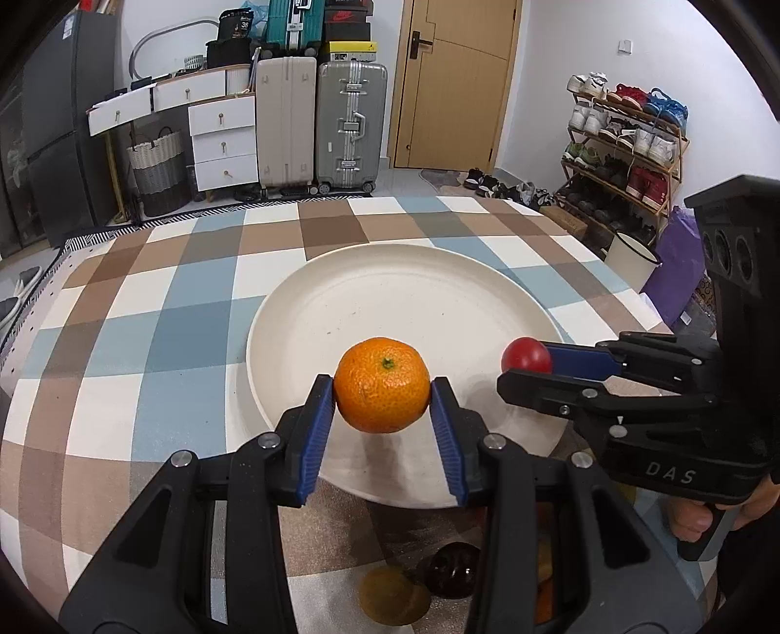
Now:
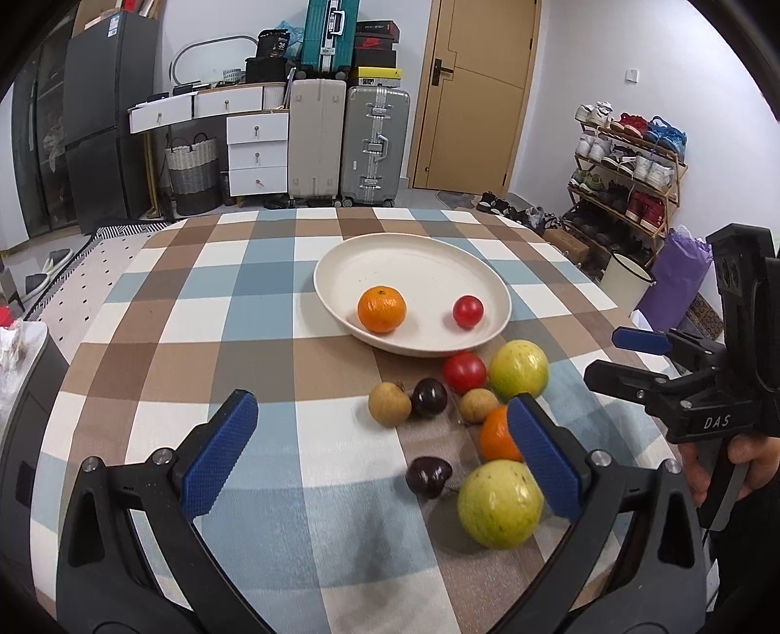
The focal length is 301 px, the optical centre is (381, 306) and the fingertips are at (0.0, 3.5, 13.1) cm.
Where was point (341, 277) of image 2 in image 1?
[299, 329]
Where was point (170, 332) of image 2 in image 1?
[75, 438]
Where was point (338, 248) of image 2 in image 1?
[296, 277]
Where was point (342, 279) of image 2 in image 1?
[300, 332]
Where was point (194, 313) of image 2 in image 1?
[101, 404]
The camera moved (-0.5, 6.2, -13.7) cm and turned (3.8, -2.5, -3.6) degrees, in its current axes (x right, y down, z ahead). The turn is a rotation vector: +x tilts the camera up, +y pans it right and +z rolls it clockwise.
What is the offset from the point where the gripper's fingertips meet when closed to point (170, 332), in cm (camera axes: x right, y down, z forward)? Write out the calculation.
Same point in image 1: (75, 438)
Lens distortion: too large to triangulate
Estimated depth ≈ 24.7 cm
Right of the camera ≈ -21.3 cm
Down from the camera ≈ 2.7 cm
From the fingertips = (right, down, depth) − fingertips = (-21.3, 2.7, 24.7) − (0.0, 3.5, 13.1) = (-21.3, -0.8, 11.6) cm
Would closing now pinch that exact spot? no
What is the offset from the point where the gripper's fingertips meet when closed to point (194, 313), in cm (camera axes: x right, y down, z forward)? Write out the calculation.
Same point in image 1: (101, 404)
Lens distortion: too large to triangulate
Estimated depth ≈ 27.5 cm
Right of the camera ≈ -19.9 cm
Down from the camera ≈ 0.8 cm
From the fingertips = (right, down, depth) − fingertips = (-19.9, 0.8, 27.5) − (0.0, 3.5, 13.1) = (-19.9, -2.7, 14.4) cm
Would closing now pinch that exact spot? no
